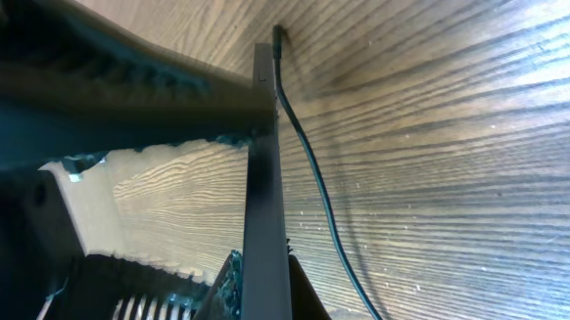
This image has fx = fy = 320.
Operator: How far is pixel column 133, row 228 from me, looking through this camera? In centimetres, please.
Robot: The camera is 70.9 centimeters from pixel column 133, row 228.
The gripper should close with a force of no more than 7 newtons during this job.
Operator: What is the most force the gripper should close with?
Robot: It should close with no more than 7 newtons.
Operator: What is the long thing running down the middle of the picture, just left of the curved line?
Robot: It is a long, narrow, dark strip, though exactly what it belongs to isn't clear.
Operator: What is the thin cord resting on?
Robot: The thin cord is resting on a surface with a wood-grain pattern.
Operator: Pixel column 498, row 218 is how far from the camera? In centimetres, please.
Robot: 15.5 centimeters.
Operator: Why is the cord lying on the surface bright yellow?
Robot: The cord isn't bright yellow; it is dark, close to black.
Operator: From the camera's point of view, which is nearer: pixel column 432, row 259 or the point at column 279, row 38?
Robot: Pixel column 432, row 259, by the look of it.
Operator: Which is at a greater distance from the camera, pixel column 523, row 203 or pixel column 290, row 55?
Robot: Pixel column 290, row 55 is more distant.
